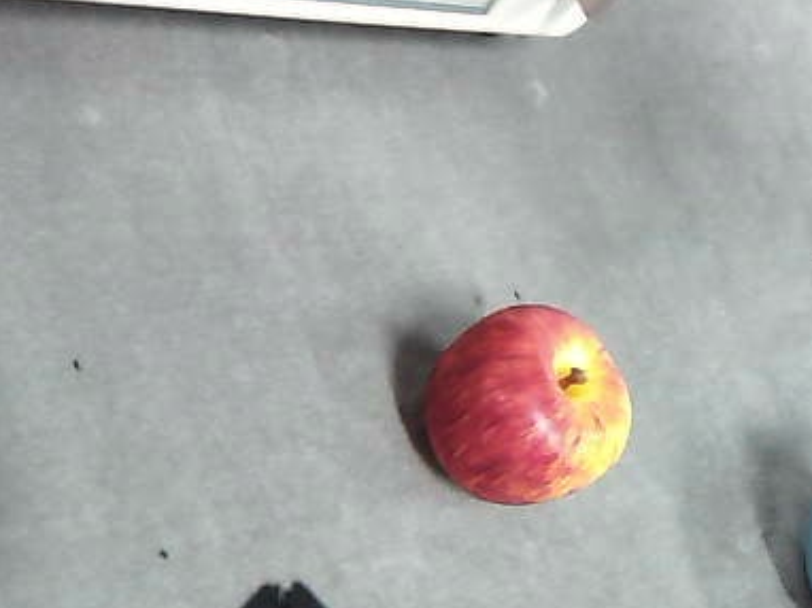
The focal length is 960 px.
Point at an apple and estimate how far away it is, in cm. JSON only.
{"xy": [528, 402], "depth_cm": 35.3}
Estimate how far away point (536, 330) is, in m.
0.36
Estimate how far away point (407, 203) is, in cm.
43.4
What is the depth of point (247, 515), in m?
0.35
